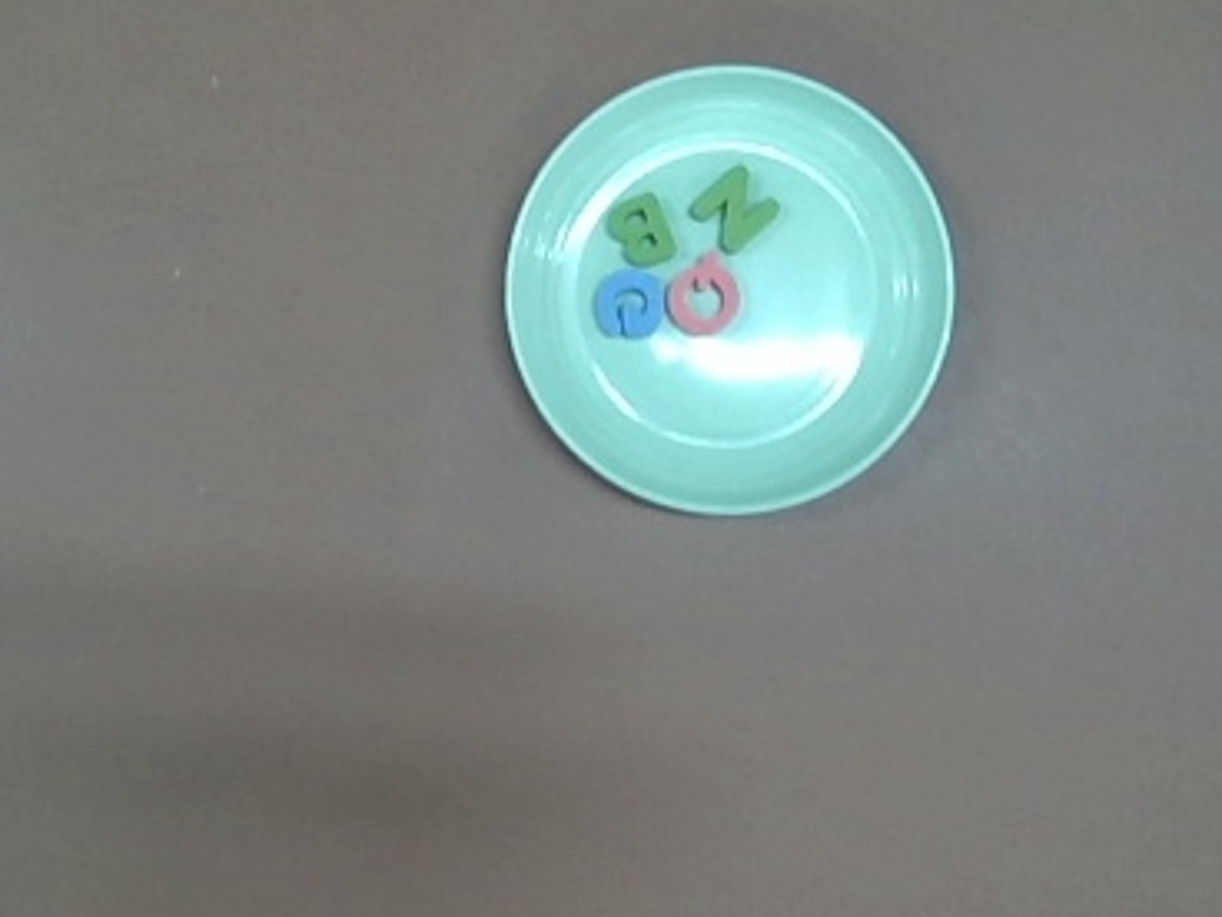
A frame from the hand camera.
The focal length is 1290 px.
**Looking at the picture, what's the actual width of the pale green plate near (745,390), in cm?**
around 19.7 centimeters

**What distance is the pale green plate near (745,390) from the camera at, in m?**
around 0.585 meters

